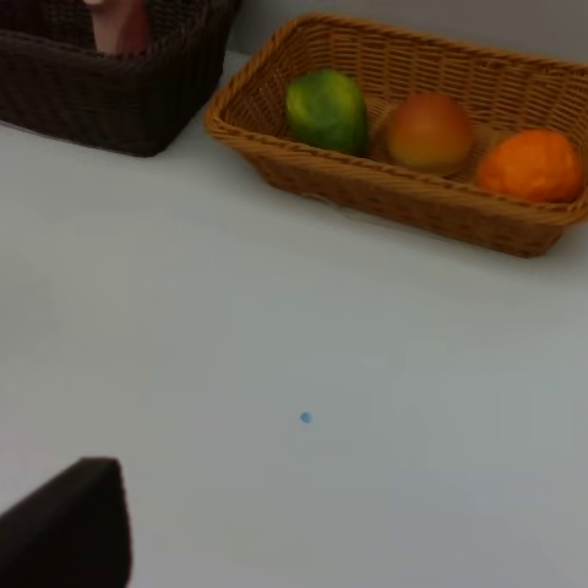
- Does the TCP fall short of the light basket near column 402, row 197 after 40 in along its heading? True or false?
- False.
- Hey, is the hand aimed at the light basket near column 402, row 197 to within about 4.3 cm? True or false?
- False.
